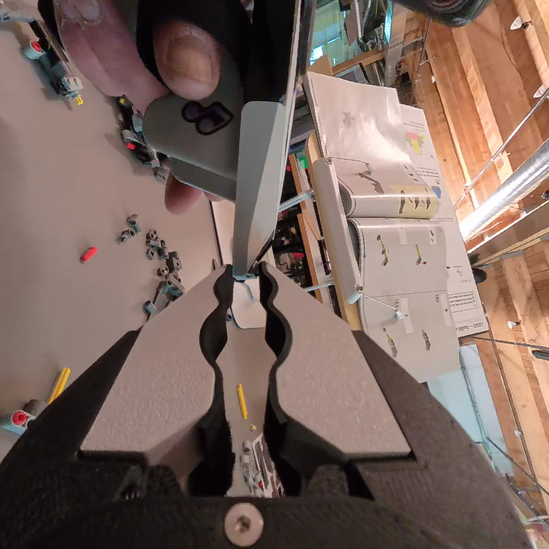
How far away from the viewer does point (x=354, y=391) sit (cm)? 7.6
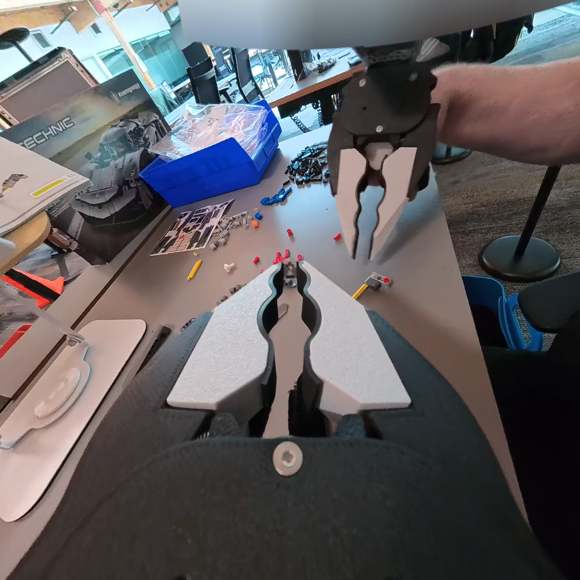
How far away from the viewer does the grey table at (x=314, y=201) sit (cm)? 39.9
